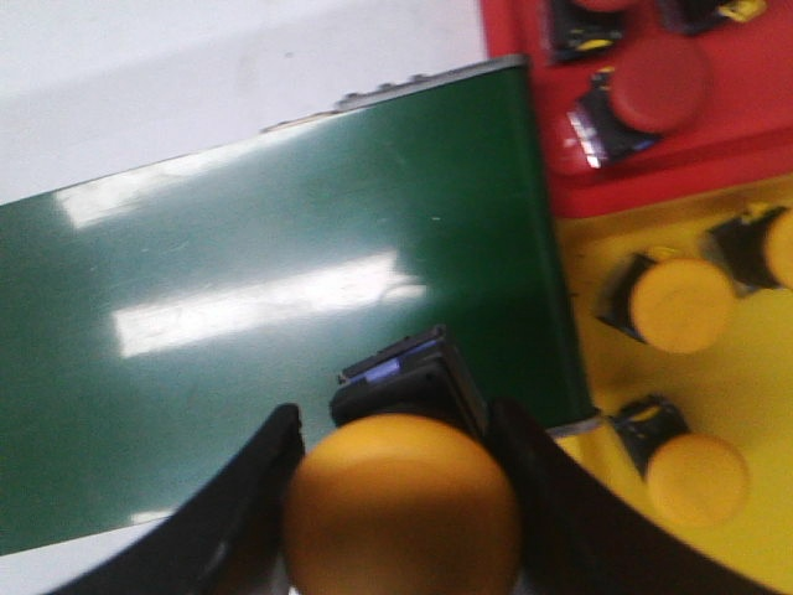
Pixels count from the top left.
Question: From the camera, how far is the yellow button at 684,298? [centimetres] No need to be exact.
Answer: Approx. 24 centimetres

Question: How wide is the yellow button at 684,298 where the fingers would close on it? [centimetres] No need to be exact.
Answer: Approx. 4 centimetres

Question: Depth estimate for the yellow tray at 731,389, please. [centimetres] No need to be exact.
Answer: Approx. 31 centimetres

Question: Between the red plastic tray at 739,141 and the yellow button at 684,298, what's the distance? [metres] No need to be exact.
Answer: Approx. 0.11 metres

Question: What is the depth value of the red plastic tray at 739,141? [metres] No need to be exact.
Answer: Approx. 0.30 metres

